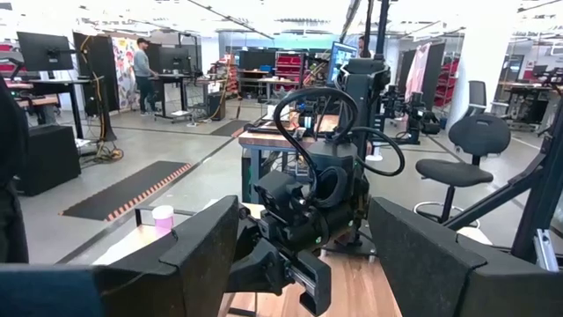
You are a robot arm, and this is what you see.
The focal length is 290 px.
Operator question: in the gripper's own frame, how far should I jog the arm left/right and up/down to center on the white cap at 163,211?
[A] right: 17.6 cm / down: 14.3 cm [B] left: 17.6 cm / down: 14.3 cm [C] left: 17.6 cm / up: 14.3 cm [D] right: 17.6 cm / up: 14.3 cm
B
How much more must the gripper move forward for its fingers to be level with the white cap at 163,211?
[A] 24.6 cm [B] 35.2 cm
A
